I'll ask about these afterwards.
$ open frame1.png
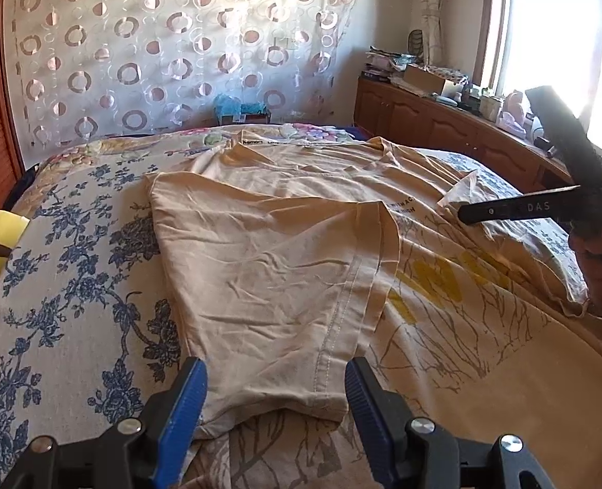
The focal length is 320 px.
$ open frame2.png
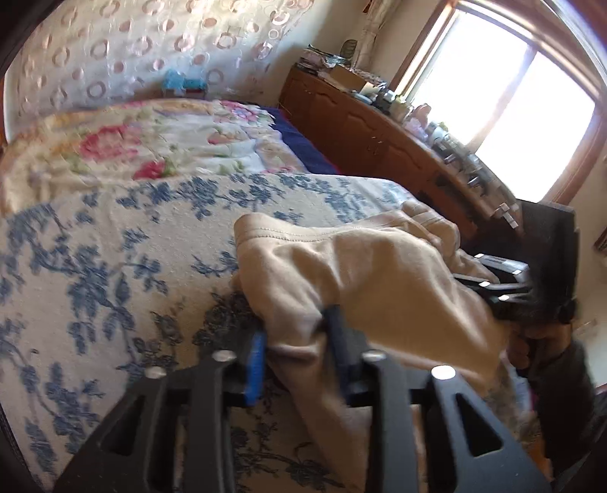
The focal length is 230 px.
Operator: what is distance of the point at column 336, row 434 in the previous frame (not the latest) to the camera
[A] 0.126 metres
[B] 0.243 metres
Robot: A
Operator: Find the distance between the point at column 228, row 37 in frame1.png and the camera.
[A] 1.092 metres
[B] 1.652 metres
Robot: B
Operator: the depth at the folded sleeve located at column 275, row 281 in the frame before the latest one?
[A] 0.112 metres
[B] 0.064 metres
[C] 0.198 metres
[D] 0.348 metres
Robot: C
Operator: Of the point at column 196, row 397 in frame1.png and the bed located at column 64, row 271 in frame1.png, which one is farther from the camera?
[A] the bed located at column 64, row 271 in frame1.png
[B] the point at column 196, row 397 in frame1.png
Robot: A
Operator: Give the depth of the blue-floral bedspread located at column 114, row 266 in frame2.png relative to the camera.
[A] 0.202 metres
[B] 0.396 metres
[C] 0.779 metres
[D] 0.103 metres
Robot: D
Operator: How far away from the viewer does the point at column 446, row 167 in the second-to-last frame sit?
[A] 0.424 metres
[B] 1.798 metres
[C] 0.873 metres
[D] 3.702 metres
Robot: A
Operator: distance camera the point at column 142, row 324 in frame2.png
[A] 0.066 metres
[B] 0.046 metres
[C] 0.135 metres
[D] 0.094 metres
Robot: D
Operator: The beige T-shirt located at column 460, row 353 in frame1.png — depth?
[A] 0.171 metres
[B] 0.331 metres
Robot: A
